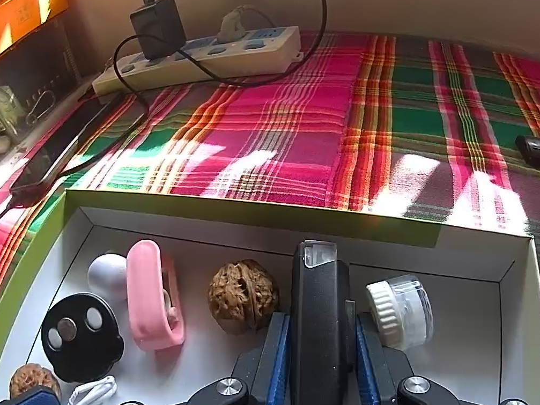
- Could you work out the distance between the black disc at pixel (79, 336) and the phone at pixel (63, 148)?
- 223 mm
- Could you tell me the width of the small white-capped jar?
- 20 mm
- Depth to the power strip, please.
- 275 mm
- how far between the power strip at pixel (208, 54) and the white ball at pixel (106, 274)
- 245 mm
